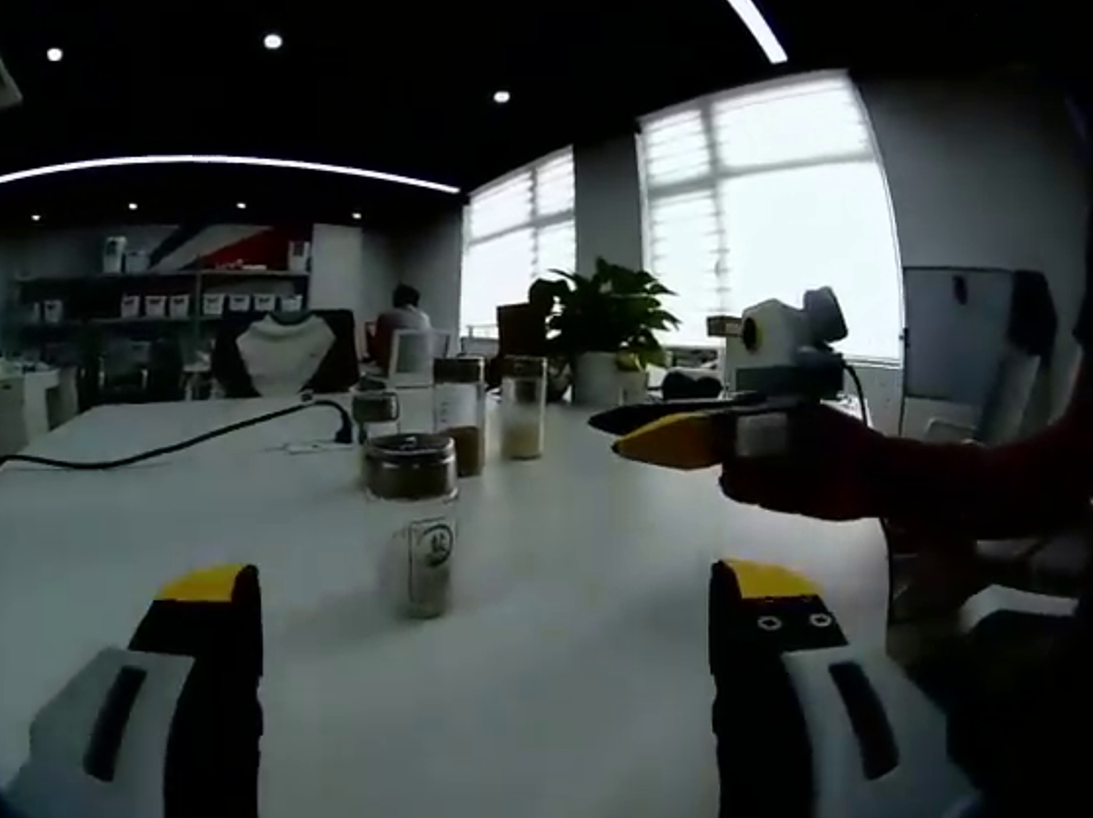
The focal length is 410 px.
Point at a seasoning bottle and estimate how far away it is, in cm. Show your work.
Location: (460, 401)
Edges: (434, 415), (485, 415)
Span in the image = 485 - 434 = 51 px
Actual span ≈ 5.2 cm
Depth = focal length × actual span / span in the image = 410 × 5.2 / 51 = 41.8 cm
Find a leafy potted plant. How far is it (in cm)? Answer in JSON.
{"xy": [607, 312], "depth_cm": 93.8}
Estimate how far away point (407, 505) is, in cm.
17.3
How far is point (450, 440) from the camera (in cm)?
19.7
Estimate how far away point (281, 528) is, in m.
0.265
